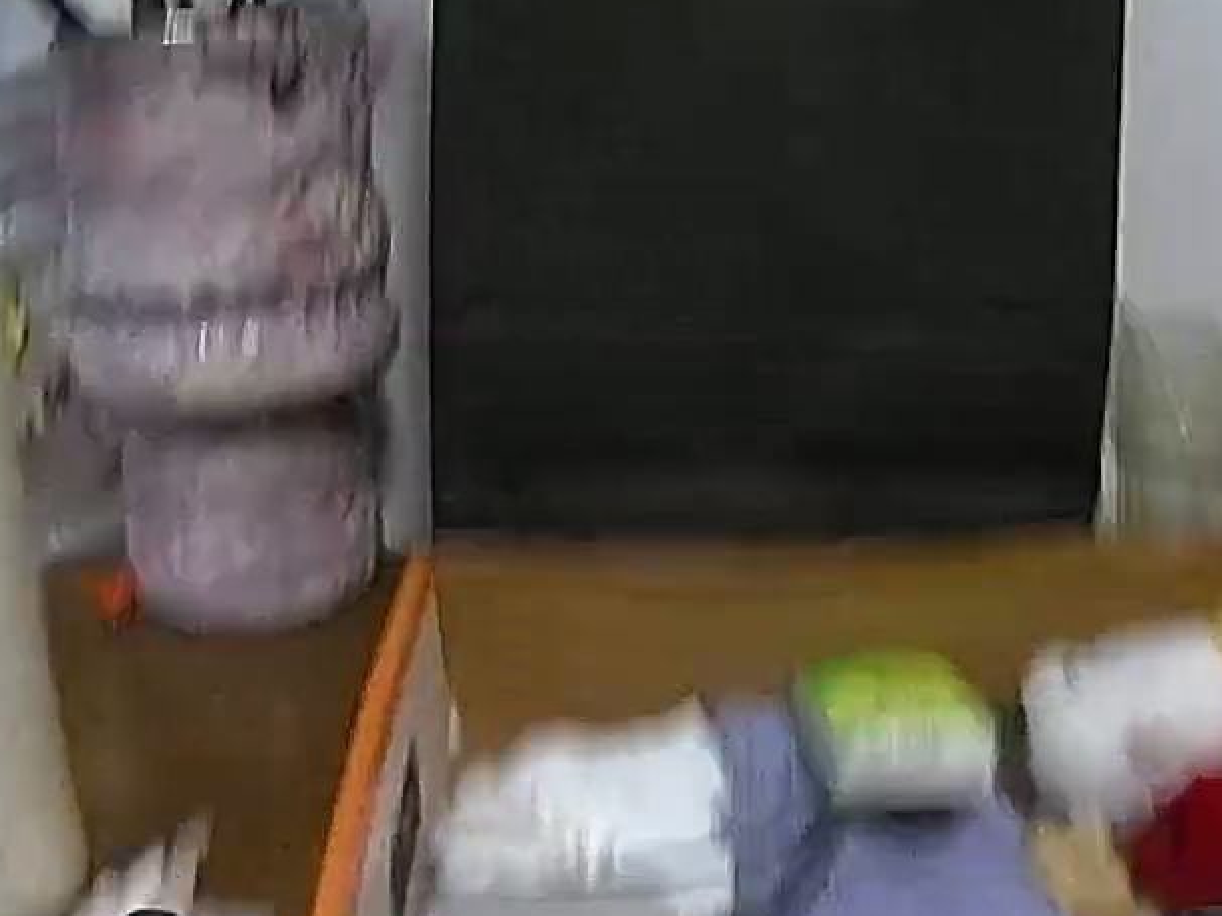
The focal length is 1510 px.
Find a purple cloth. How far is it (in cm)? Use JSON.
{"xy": [854, 914], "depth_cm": 39.7}
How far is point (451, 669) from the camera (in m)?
0.481
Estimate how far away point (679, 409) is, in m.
0.555
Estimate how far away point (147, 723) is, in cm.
51.0
